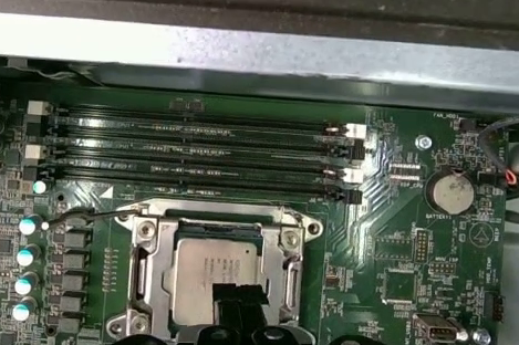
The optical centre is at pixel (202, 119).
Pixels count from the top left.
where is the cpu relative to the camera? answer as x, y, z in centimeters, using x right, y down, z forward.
(0.5, 7.0, 20.8)
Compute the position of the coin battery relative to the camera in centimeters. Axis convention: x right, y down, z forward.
(11.9, 3.6, 21.1)
